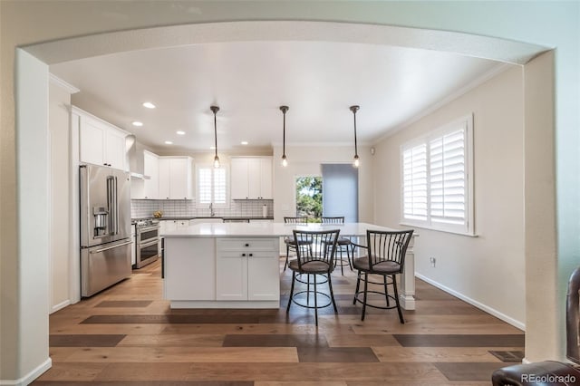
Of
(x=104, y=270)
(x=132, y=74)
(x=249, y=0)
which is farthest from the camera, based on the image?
(x=104, y=270)

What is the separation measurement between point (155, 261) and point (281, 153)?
138 inches

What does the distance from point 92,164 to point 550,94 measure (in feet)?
15.5

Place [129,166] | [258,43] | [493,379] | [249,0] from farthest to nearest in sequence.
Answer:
[129,166]
[258,43]
[249,0]
[493,379]

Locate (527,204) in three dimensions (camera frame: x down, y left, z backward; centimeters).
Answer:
(8, -171, -188)

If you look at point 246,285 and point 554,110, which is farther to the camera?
point 246,285

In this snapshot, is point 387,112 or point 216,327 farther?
point 387,112

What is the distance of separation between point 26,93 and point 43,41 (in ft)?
1.22

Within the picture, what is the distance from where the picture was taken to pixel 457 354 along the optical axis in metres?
2.13

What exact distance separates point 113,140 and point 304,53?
321 centimetres

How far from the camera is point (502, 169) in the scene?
2.71 m

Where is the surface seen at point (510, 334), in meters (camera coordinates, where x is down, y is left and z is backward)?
(1.32, -2.05, -2.43)

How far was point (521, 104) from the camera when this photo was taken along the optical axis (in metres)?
2.48

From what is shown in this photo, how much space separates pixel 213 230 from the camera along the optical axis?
3.34 m

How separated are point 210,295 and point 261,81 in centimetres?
249

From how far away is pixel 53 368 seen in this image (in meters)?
1.96

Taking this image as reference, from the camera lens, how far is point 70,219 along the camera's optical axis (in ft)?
10.5

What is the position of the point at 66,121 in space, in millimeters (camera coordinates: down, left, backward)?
(-852, 2674, -3137)

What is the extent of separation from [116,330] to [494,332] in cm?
360

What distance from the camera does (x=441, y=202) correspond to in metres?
3.58

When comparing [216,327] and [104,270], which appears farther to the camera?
[104,270]

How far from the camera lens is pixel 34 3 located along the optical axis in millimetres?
1739

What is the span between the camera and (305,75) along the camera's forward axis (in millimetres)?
2773
